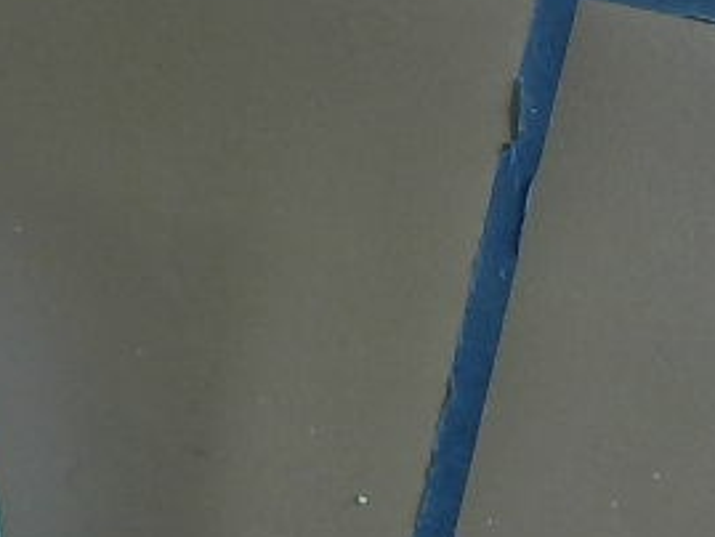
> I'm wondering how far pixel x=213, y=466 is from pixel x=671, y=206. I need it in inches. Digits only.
5.2
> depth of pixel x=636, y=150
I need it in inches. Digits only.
12.1
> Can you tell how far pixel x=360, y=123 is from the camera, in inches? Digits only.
12.1
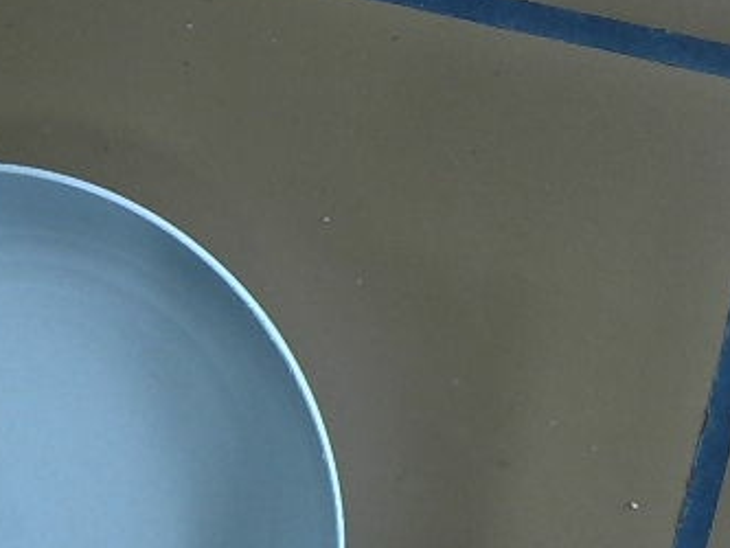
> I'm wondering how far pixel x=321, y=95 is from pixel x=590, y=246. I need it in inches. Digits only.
3.8
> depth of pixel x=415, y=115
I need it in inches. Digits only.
12.5
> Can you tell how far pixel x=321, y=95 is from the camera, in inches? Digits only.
12.7
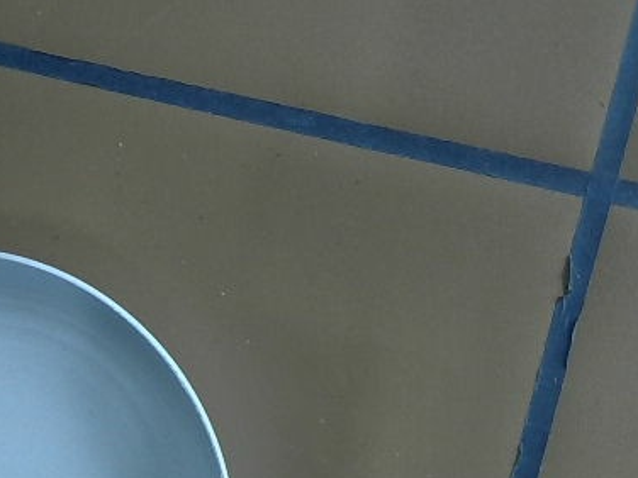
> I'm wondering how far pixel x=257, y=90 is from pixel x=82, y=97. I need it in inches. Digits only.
2.9
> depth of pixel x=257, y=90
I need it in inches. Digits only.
12.7
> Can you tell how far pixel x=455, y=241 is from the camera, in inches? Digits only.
12.4
